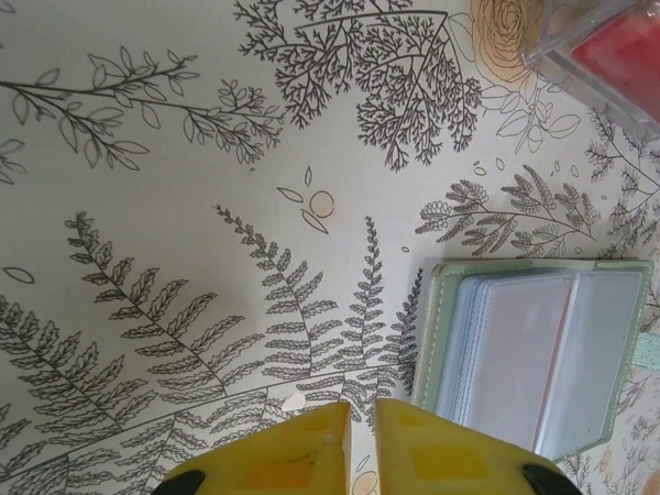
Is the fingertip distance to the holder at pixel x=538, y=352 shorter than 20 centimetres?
Yep

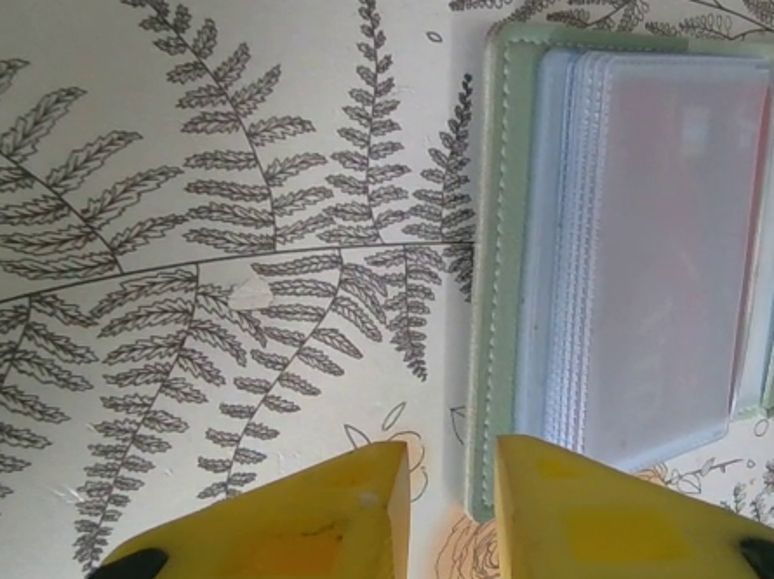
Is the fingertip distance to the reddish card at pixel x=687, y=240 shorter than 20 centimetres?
Yep

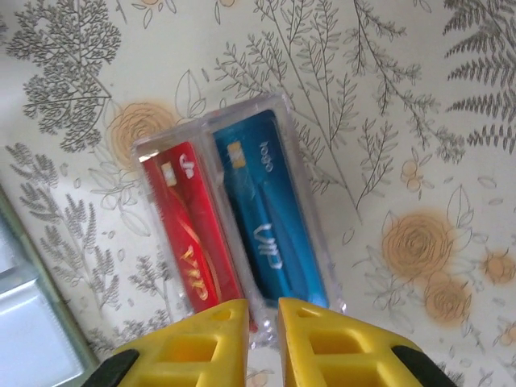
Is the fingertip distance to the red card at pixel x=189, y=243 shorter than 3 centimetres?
Nope

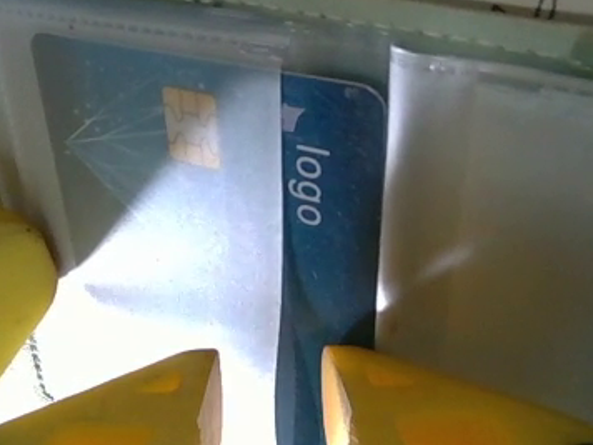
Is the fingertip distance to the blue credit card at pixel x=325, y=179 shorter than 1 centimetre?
Nope

